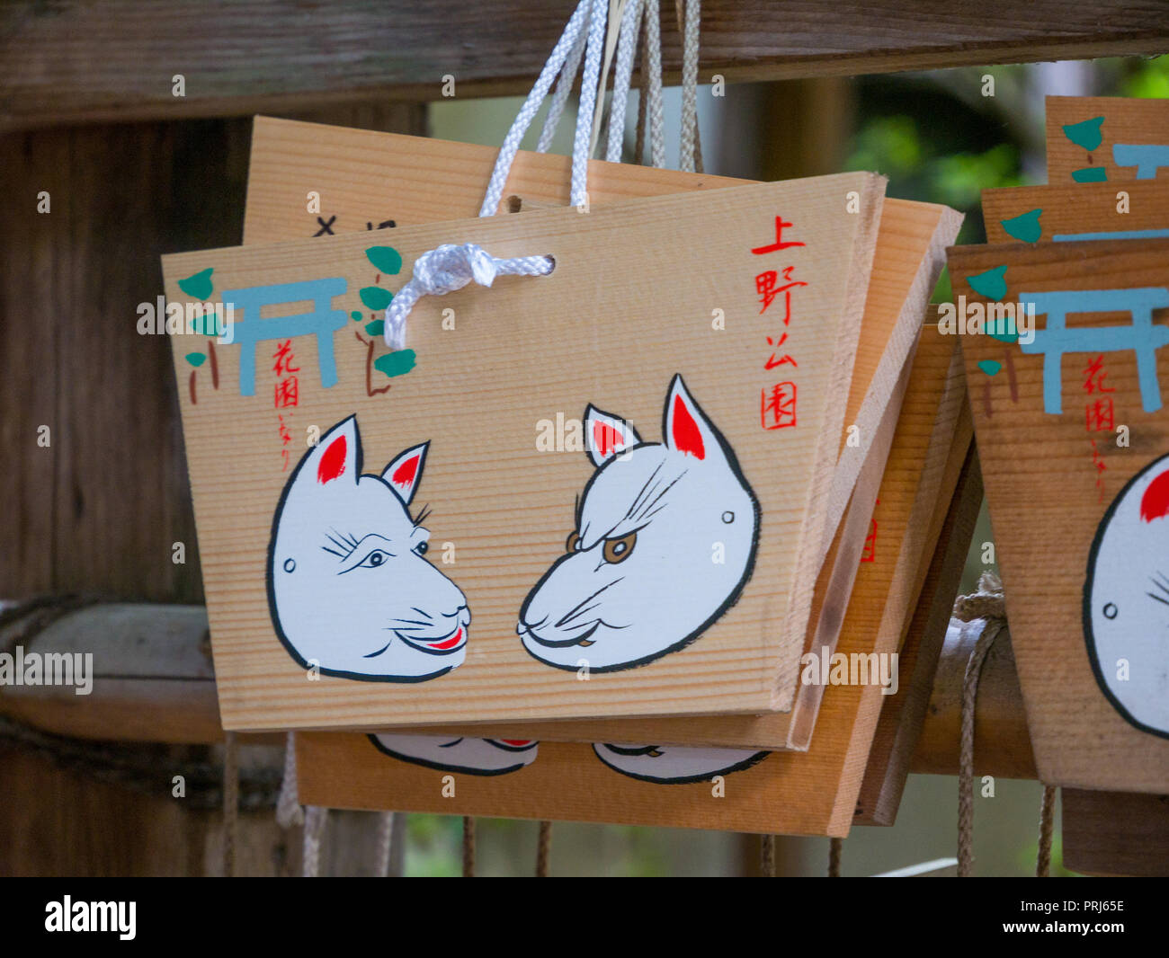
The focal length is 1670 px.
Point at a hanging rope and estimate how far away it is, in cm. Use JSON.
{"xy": [970, 694], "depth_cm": 34.6}
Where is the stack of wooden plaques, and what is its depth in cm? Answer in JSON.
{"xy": [556, 410], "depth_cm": 32.2}
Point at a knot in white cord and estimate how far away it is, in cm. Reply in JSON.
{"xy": [452, 279], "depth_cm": 32.8}
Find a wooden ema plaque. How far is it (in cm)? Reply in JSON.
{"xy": [537, 176], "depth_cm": 34.5}
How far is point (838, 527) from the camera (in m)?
0.317
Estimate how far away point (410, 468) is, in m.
0.334
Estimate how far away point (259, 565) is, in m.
0.346
